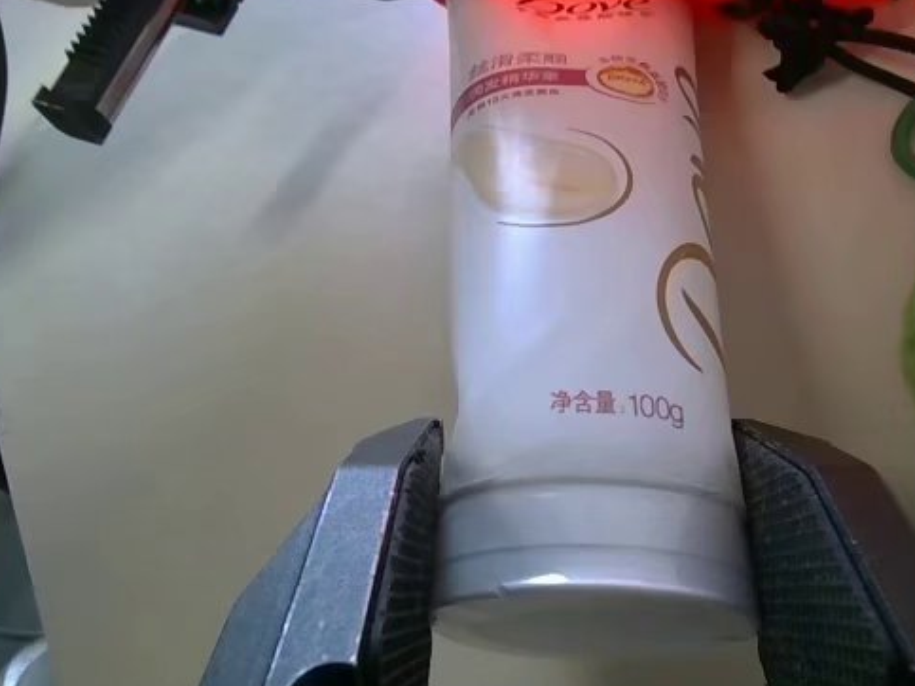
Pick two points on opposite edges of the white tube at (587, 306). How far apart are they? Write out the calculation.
Actual size ≈ 4.0 cm
Opposite edges: (453, 319), (717, 294)
Size in the image = √((717 − 453)² + (319 − 294)²) = 265 px
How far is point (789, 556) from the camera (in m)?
0.077
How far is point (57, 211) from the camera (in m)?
0.249
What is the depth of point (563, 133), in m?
0.120
